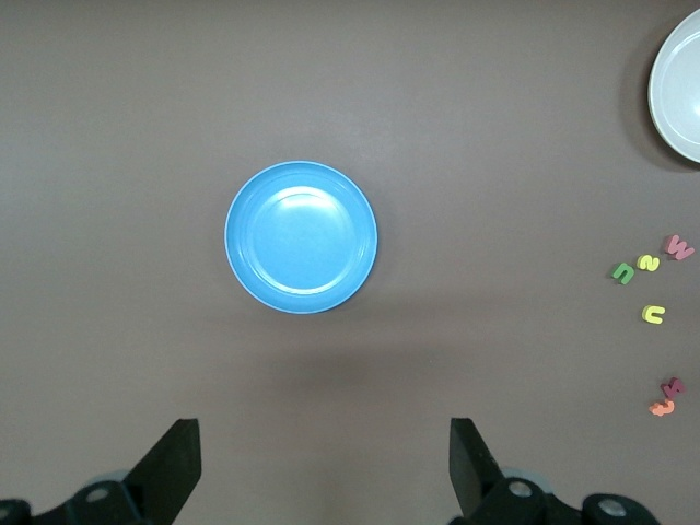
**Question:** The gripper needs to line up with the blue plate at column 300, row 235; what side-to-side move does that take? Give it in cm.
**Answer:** left by 6.1 cm

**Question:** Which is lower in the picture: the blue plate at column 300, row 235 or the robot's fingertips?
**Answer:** the robot's fingertips

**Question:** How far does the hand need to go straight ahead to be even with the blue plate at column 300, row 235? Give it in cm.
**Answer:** roughly 40.5 cm

